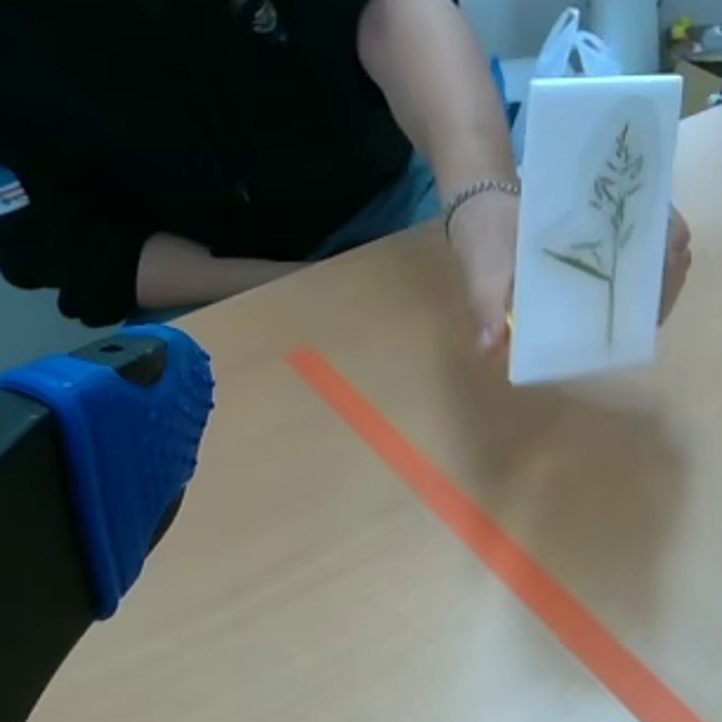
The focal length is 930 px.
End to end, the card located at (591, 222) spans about 5.4 in.
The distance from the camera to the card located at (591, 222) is 16.1 in.
